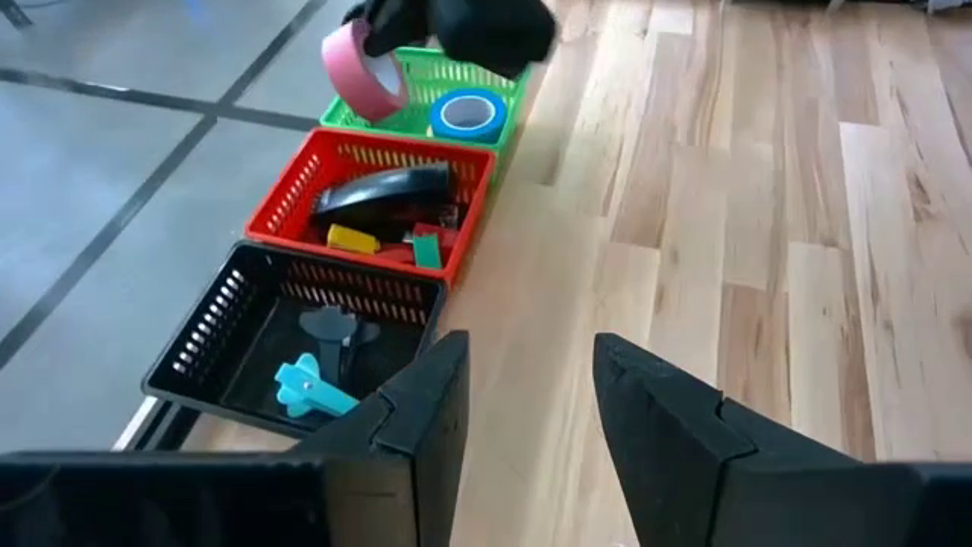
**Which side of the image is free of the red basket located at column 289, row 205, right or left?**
Right.

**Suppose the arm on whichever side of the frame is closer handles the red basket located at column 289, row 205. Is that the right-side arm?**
No.

